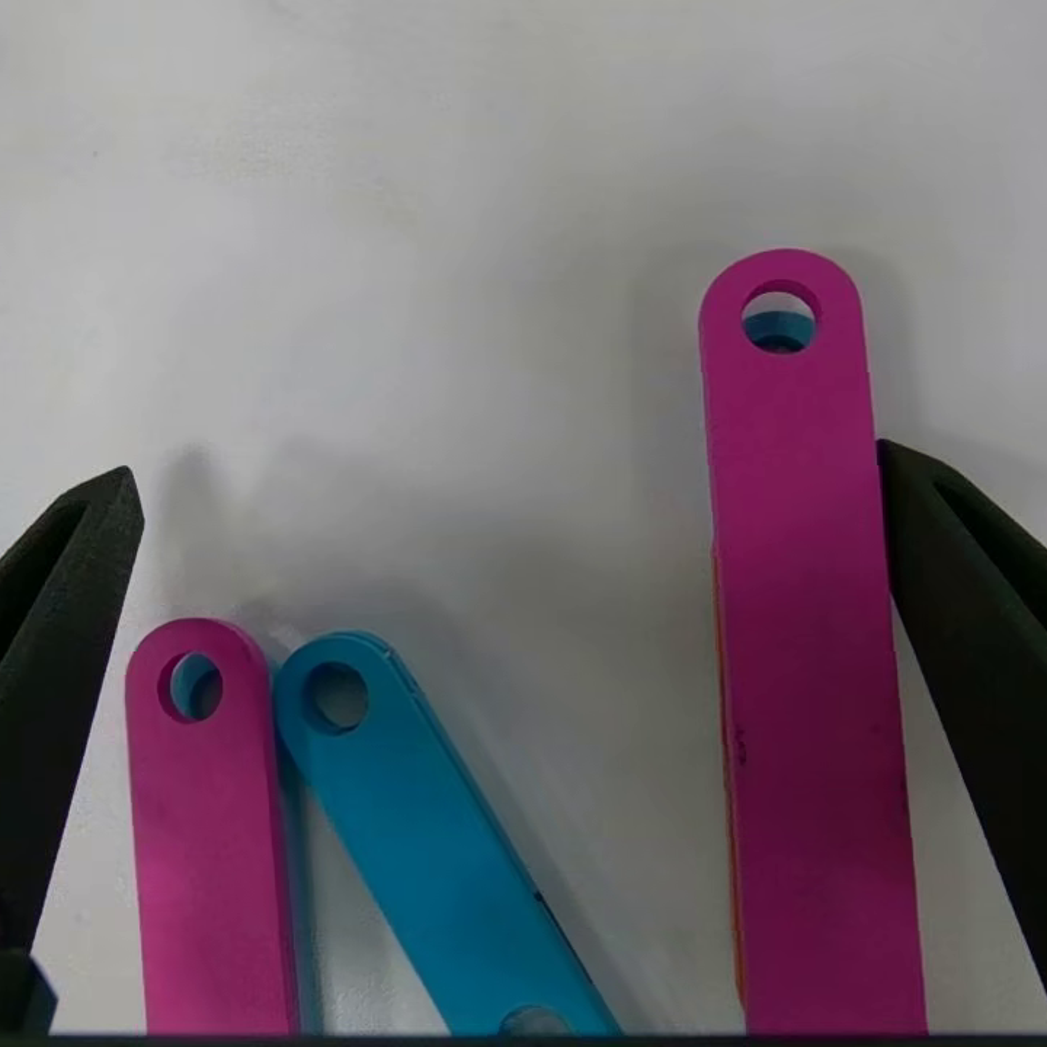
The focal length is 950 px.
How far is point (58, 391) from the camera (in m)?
0.14
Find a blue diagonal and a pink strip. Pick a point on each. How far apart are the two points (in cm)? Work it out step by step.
Blue diagonal: pixel (418, 844), depth ≈ 11.5 cm
Pink strip: pixel (207, 844), depth ≈ 11.7 cm
Gap across the image ≈ 2.6 cm
Depth gap = 11.7 - 11.5 = 0.2 cm
Total distance = √(gap across the image² + depth gap²) = √(2.6² + 0.2²) = 2.6 cm
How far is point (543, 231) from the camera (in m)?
0.13
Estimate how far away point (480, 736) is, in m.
0.12
